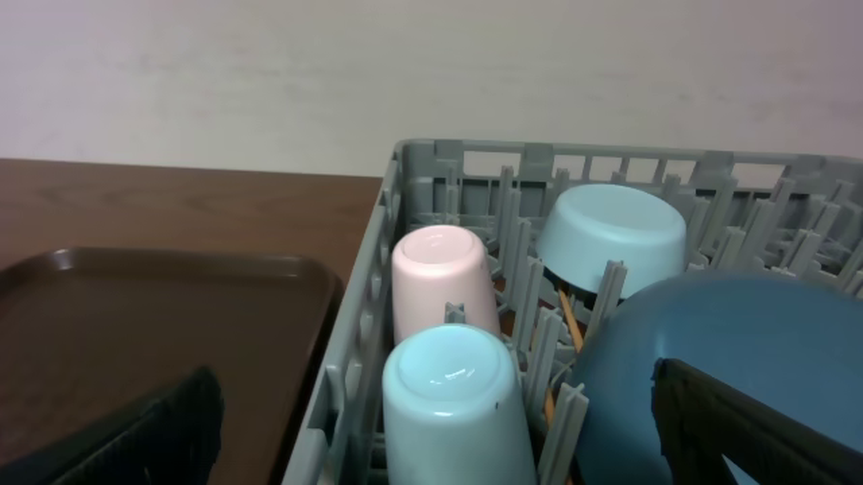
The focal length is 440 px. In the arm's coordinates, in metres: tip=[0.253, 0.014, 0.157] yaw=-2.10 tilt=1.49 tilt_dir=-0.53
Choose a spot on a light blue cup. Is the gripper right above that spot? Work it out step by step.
Light blue cup: pixel (452, 396)
Spot straight below the gripper: below the image
Offset right in the image ≈ 0.010 m
Offset up in the image ≈ 0.053 m
Image right, in the arm's axes = (cos(yaw), sin(yaw)) = (cos(-2.10), sin(-2.10)) = (-0.505, -0.863)
Image up, in the arm's axes = (-sin(yaw), cos(yaw)) = (0.863, -0.505)
Move = offset right · image right + offset up · image up = 0.010 · (-0.505, -0.863) + 0.053 · (0.863, -0.505) = (0.041, -0.035) m
Goal = tip + move = (0.253, 0.014) + (0.041, -0.035) = (0.294, -0.021) m
Length of the move = √(0.041² + (-0.035)²) = 0.054 m
Lined up (within 0.02 m)? 0.054 ≥ 0.02, so no
